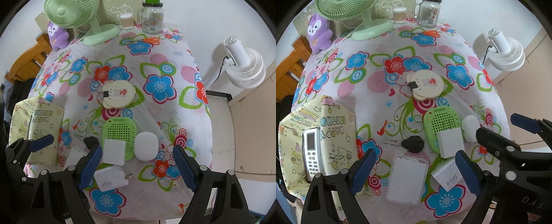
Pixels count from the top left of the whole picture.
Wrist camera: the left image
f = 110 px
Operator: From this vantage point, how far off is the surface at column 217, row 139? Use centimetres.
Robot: Approximately 86.1 centimetres
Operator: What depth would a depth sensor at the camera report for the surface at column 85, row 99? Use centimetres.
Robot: Approximately 24.9 centimetres
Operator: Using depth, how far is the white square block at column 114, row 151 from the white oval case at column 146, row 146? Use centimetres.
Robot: Approximately 6.0 centimetres
